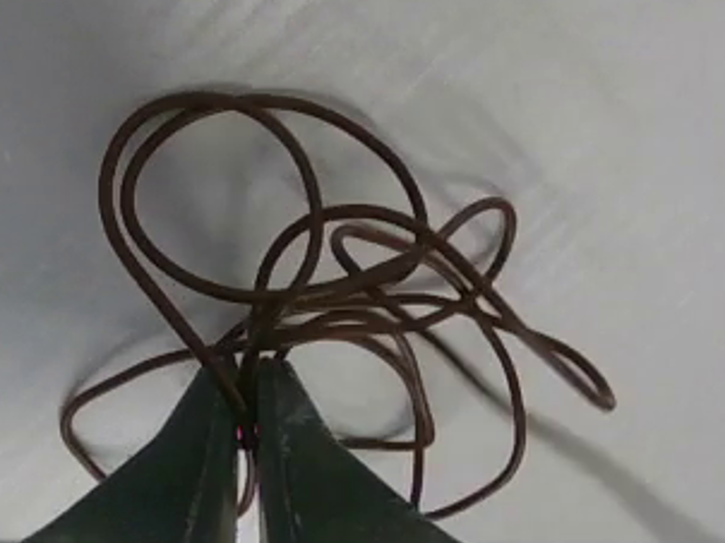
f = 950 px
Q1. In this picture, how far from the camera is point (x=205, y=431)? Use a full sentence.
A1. The z-distance from the camera to point (x=205, y=431) is 10.6 cm.

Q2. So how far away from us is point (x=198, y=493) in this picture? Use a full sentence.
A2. Looking through the camera, point (x=198, y=493) is about 8.8 cm away.

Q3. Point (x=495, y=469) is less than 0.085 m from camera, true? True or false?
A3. false

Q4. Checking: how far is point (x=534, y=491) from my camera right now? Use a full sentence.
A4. Point (x=534, y=491) sits 20.9 cm from the camera.

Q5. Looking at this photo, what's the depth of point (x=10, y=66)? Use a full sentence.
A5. Looking through the camera, point (x=10, y=66) is about 11.1 cm away.

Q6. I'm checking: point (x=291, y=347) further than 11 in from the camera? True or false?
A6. false

